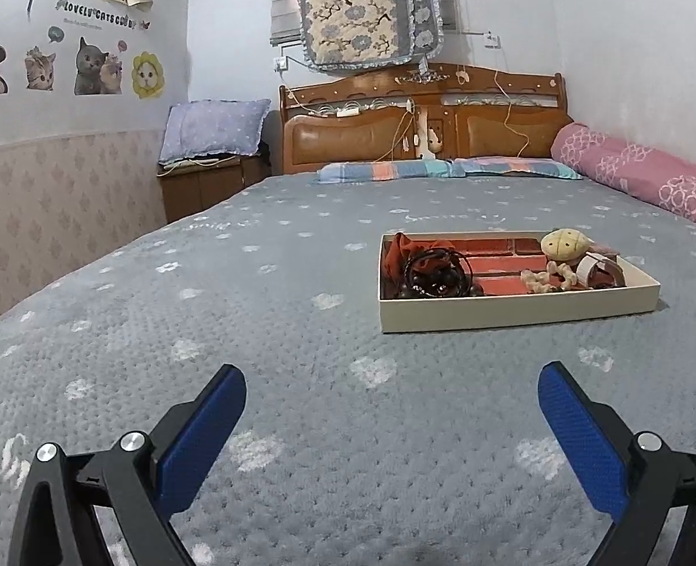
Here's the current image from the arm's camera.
- Which is nearer in depth, point (235, 101) or point (485, 555)?
- point (485, 555)
- Which is nearer in depth, point (658, 226) or point (372, 367)?
- point (372, 367)
- Which is nearer in depth, point (90, 213) or point (336, 16)?
- point (90, 213)
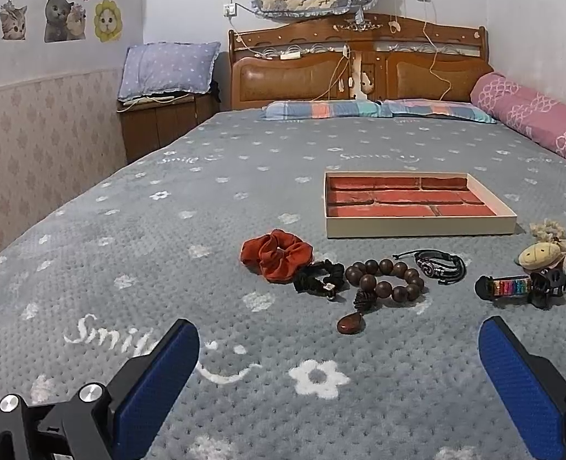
- Which is nearer in depth, point (108, 279) or point (452, 363)?
- point (452, 363)
- Which is nearer in depth, point (351, 236) or point (287, 215)?
- point (351, 236)
- Which is nearer in depth, point (356, 112) or point (375, 76)?
- point (356, 112)
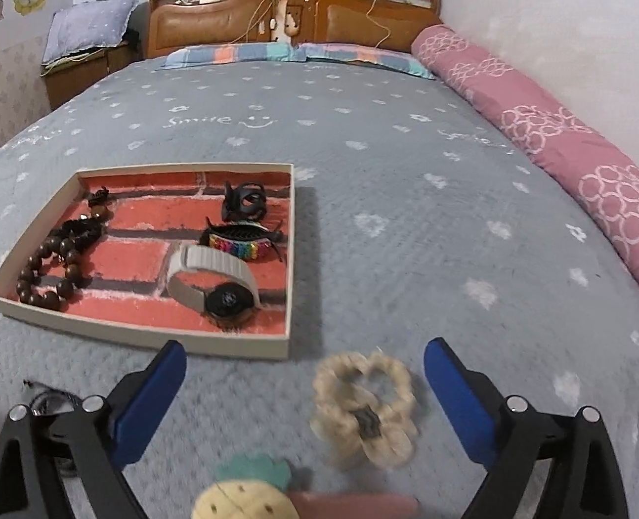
- Which is nearer in depth, point (251, 337) or point (282, 47)?
- point (251, 337)
- Which is nearer in depth, point (536, 188) or point (359, 235)?
- point (359, 235)
- Which is nearer in depth, point (49, 270) or point (279, 51)?
- point (49, 270)
